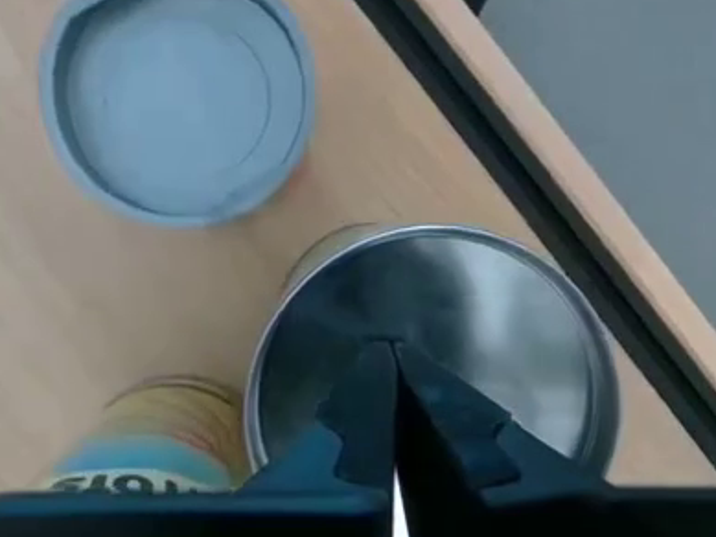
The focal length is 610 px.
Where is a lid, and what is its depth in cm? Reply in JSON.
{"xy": [179, 81], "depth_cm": 14.1}
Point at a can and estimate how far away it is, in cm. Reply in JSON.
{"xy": [162, 445], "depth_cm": 14.8}
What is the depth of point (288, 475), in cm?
6.1
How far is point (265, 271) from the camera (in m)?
0.202
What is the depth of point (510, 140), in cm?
21.7
